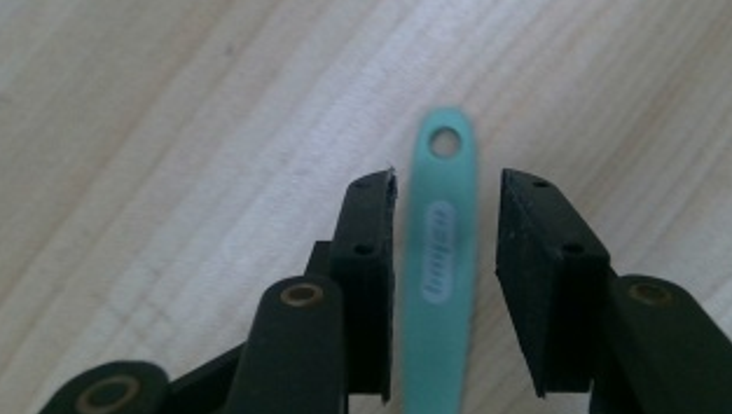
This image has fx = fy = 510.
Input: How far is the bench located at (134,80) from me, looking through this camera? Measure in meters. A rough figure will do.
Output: Maybe 0.14 meters.
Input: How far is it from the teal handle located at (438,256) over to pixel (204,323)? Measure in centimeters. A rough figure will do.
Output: approx 7 centimeters
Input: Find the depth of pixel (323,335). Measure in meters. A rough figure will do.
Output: The camera is 0.06 meters from pixel (323,335).
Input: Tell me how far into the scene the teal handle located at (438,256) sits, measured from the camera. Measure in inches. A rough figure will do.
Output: It's about 5 inches away.
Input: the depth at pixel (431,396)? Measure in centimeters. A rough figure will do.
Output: 12 centimeters from the camera.
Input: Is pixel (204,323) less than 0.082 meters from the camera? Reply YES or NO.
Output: NO
